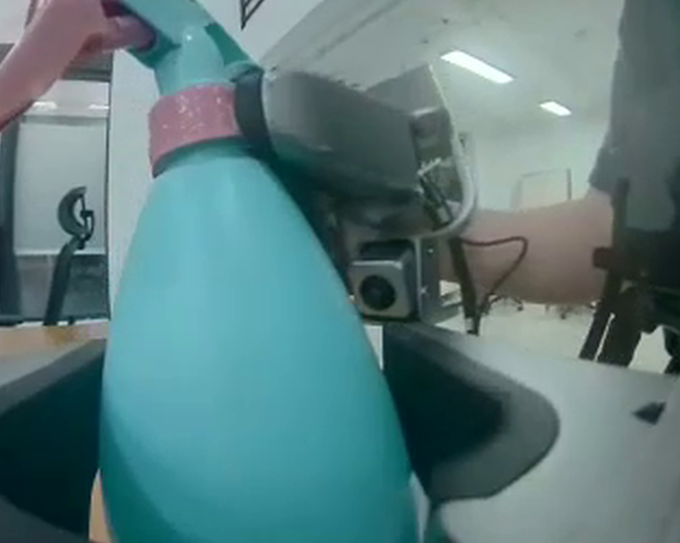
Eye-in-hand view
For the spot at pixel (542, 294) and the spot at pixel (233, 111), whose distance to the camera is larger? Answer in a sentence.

When the spot at pixel (542, 294) and the spot at pixel (233, 111) are compared by camera distance, the farther is the spot at pixel (542, 294).

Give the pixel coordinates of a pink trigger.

(14, 83)

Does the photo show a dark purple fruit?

no

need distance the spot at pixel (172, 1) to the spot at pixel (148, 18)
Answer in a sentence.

The spot at pixel (172, 1) and the spot at pixel (148, 18) are 0.6 in apart.

